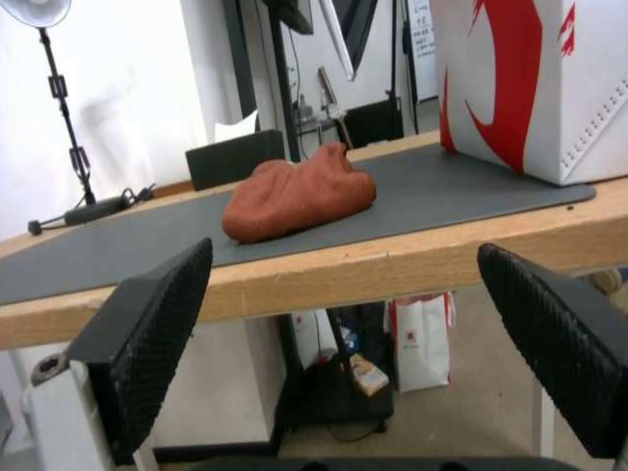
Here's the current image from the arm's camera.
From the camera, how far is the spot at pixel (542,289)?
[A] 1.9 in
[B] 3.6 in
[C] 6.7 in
[B] 3.6 in
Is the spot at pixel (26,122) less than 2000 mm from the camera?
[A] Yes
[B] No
[A] Yes
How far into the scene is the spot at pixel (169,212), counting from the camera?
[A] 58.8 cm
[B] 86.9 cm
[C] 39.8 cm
[A] 58.8 cm
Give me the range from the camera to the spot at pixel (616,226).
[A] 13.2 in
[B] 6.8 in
[B] 6.8 in
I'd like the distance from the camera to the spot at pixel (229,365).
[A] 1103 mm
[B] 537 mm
[A] 1103 mm
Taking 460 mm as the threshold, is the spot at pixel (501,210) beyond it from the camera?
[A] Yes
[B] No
[B] No
